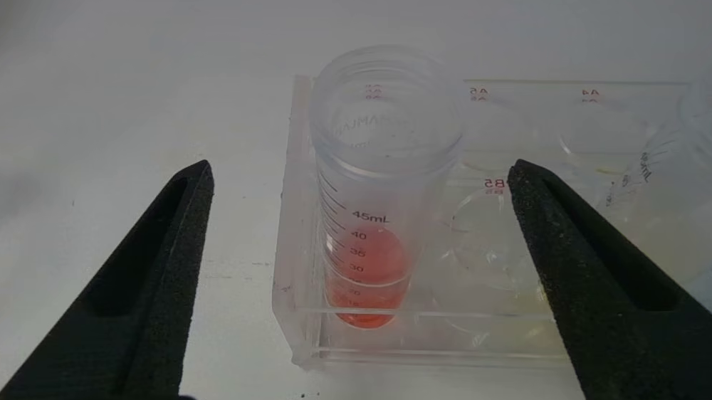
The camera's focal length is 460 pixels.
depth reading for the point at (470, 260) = 204 mm
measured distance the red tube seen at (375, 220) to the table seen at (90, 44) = 244 mm
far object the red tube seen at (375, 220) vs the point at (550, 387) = the point at (550, 387)
